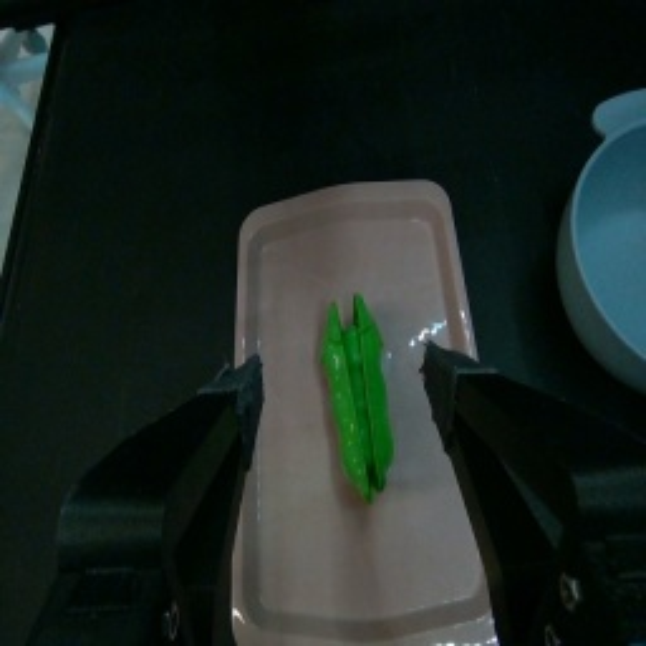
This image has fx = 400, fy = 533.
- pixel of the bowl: (609, 253)
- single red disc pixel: single red disc not visible
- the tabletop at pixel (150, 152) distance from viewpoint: 319 millimeters
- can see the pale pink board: yes
